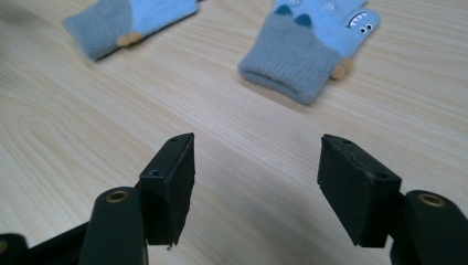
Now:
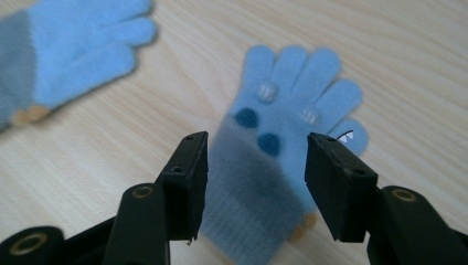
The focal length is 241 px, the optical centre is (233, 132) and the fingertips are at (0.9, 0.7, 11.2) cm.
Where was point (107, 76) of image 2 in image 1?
[179, 14]
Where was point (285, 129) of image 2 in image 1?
[313, 12]
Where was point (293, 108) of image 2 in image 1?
[316, 5]
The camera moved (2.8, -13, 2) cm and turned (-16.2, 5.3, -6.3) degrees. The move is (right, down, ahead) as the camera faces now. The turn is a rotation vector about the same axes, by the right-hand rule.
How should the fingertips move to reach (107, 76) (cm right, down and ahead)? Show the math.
Same point in image 1: (179, 14)
Lens distortion: small
Corrected for the turn = (179, 14) rotated by (16.2, -5.3, 6.3) degrees = (161, -101)
Disparity in y = -101 - 76 = -177 px
Pixels from centre = -101 - 132 = -233 px
Depth = (focal length × move down - pixels from centre × move ahead) / disparity = (241 × (-13) - (-233) × 2) / (-177) = (-3133 - (-466)) / (-177) = -2667 / (-177) = 15.1 cm
Right of the camera = (x - centre x) × depth / focal length = (107 - 233) × 15.1 / 241 = -7.9 cm
Down from the camera = (y - centre y) × depth / focal length = (76 - 132) × 15.1 / 241 = -3.5 cm
Offset = (right, down, depth) - fingertips = (-7.9, -3.5, 15.1) - (0.9, 0.7, 11.2) = (-8.8, -4.2, 3.9) cm
Is that point where the fingertips would close? no
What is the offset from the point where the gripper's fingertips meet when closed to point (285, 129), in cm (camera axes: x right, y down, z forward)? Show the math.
Same point in image 1: (313, 12)
Lens distortion: small
Corrected for the turn = (313, 12) rotated by (16.2, -5.3, 6.3) degrees = (321, -73)
Disparity in y = -73 - 129 = -202 px
Pixels from centre = -73 - 132 = -205 px
Depth = (focal length × move down - pixels from centre × move ahead) / disparity = (241 × (-13) - (-205) × 2) / (-202) = (-3133 - (-410)) / (-202) = -2723 / (-202) = 13.5 cm
Right of the camera = (x - centre x) × depth / focal length = (285 - 233) × 13.5 / 241 = 2.9 cm
Down from the camera = (y - centre y) × depth / focal length = (129 - 132) × 13.5 / 241 = -0.2 cm
Offset = (right, down, depth) - fingertips = (2.9, -0.2, 13.5) - (0.9, 0.7, 11.2) = (2.0, -0.9, 2.3) cm
Is that point where the fingertips would close? no
